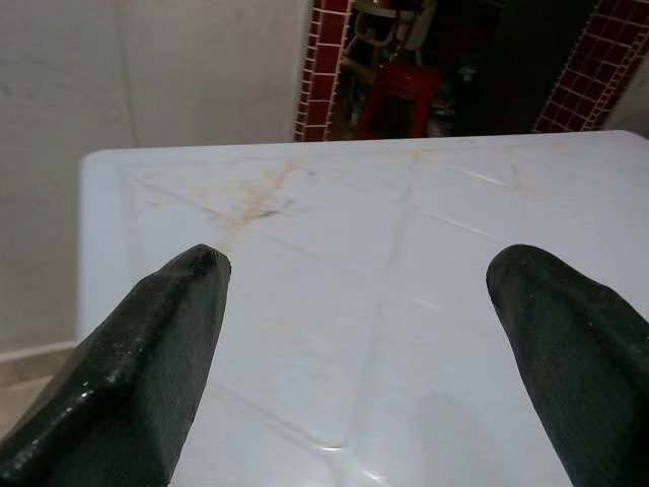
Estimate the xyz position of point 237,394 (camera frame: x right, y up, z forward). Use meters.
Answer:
(-0.037, -0.073, 0.190)

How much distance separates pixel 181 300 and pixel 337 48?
788 millimetres

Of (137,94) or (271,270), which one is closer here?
(271,270)

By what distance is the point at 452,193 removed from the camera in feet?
1.30

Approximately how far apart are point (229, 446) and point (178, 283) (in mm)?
125

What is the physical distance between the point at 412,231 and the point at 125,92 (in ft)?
1.95

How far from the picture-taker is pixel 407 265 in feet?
0.96

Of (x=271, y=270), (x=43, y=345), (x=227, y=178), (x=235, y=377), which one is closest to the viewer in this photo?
(x=235, y=377)

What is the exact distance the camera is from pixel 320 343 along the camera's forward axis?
0.730ft

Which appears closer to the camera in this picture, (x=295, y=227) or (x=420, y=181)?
(x=295, y=227)

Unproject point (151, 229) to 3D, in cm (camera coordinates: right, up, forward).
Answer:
(-11.0, 0.5, 27.1)

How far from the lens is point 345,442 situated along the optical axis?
0.596 feet

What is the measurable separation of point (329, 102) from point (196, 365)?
810 mm

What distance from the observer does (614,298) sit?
2.83 inches

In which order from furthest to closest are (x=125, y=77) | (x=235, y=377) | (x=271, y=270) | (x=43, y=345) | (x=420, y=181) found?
1. (x=43, y=345)
2. (x=125, y=77)
3. (x=420, y=181)
4. (x=271, y=270)
5. (x=235, y=377)

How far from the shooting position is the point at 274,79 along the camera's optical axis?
768mm

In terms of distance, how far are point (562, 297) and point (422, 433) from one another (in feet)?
0.46

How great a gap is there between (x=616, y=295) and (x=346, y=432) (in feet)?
0.47

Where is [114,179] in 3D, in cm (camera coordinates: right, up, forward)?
(-15.3, 4.4, 30.9)

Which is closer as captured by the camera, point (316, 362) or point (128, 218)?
point (316, 362)

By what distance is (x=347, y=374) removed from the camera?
0.21 meters

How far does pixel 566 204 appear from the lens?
0.42 m

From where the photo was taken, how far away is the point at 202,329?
83mm
